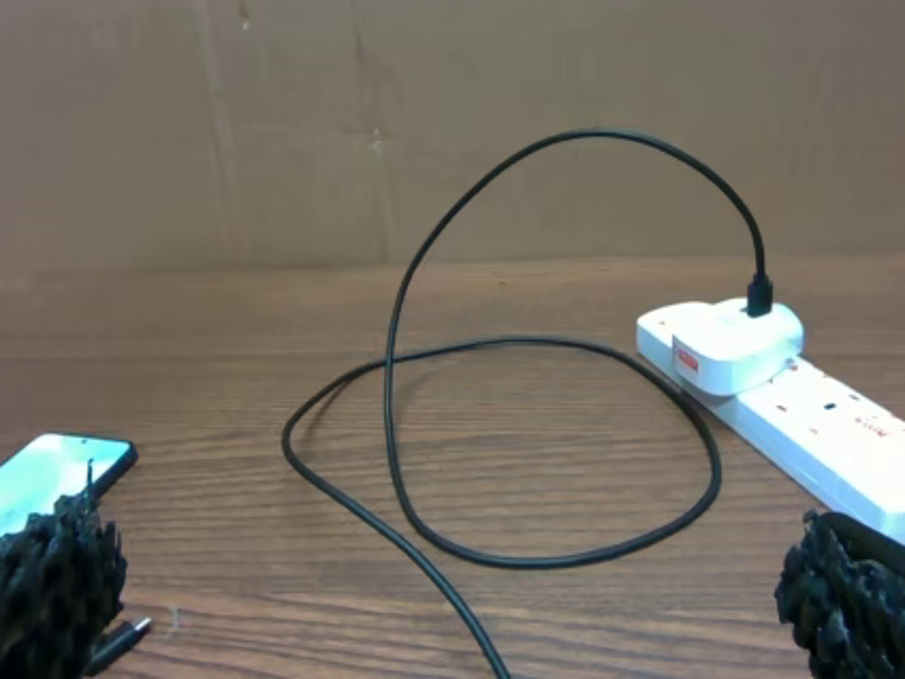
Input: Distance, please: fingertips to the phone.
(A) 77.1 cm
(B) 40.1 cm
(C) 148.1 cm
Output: B
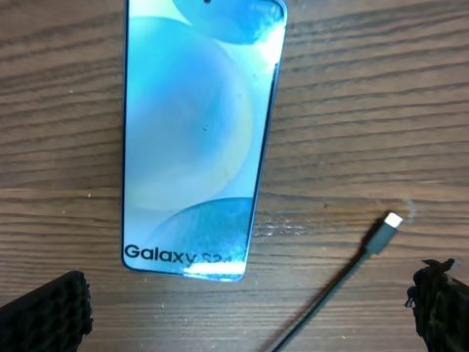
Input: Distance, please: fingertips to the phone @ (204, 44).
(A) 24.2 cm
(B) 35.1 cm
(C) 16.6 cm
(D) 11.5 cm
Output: D
